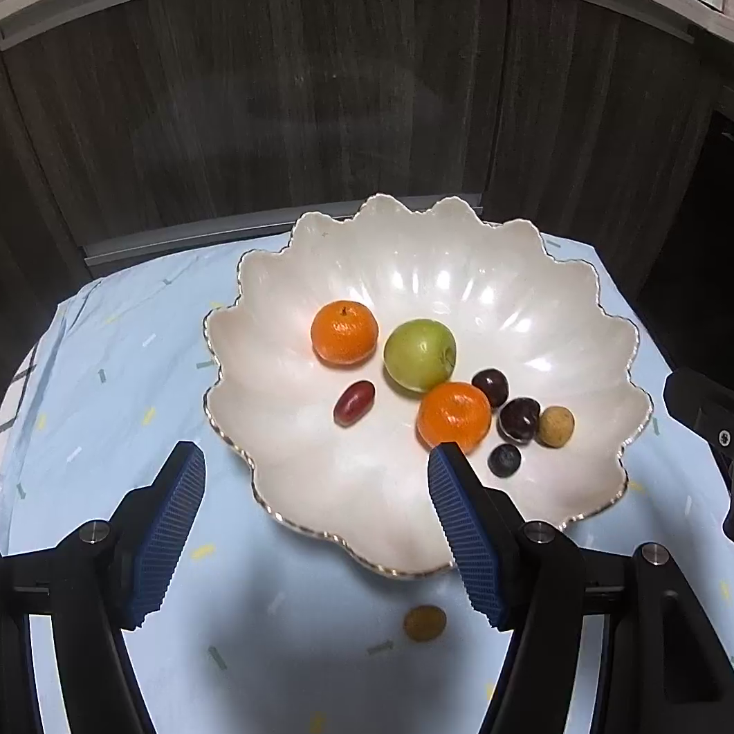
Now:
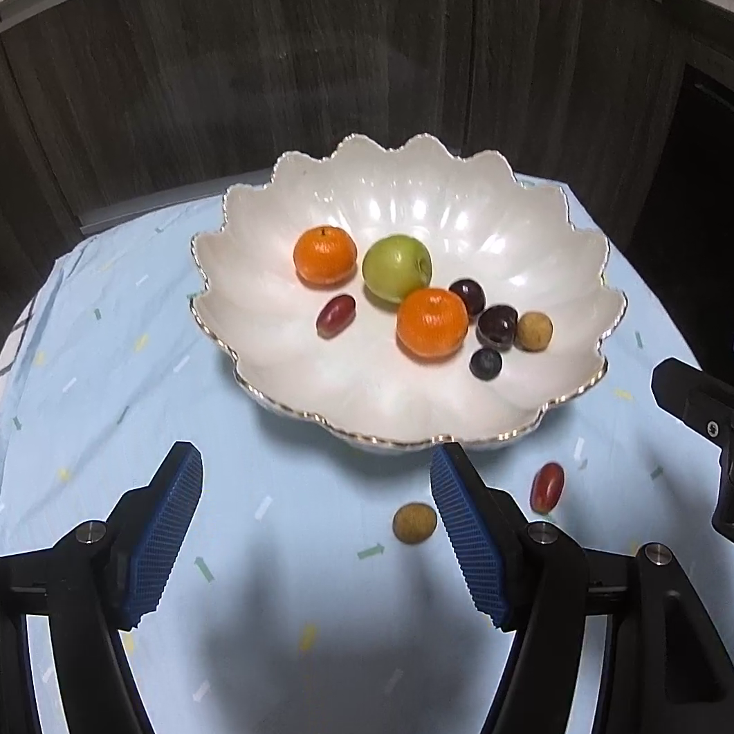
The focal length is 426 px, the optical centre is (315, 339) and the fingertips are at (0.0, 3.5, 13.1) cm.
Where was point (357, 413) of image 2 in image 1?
[373, 515]
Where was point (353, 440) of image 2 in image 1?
[371, 567]
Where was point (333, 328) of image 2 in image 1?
[351, 417]
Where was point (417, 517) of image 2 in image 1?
[427, 621]
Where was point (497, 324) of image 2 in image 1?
[518, 419]
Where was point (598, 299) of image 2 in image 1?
[624, 399]
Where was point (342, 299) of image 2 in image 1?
[361, 386]
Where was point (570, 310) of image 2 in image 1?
[593, 403]
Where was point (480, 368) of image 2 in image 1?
[498, 465]
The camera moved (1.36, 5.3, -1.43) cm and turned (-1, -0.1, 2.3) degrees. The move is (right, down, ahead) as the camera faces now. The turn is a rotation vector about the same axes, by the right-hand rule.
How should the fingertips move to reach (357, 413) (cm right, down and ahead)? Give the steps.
Match in image 1: (373, 515)
Lens distortion: too large to triangulate
Depth ~ 24.6 cm
Right of the camera = (x - centre x) * depth / focal length = (357 - 315) * 24.6 / 426 = 2.4 cm
Down from the camera = (y - centre y) * depth / focal length = (413 - 339) * 24.6 / 426 = 4.3 cm
From the fingertips = (right, down, depth) - fingertips = (2.4, 4.3, 24.6) - (0.0, 3.5, 13.1) = (2.4, 0.8, 11.5) cm
Between the fingers? no
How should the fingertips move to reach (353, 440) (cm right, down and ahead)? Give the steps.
Match in image 1: (371, 567)
Lens distortion: too large to triangulate
Depth ~ 18.0 cm
Right of the camera = (x - centre x) * depth / focal length = (353 - 315) * 18.0 / 426 = 1.6 cm
Down from the camera = (y - centre y) * depth / focal length = (440 - 339) * 18.0 / 426 = 4.3 cm
From the fingertips = (right, down, depth) - fingertips = (1.6, 4.3, 18.0) - (0.0, 3.5, 13.1) = (1.6, 0.8, 4.9) cm
Between the fingers? no
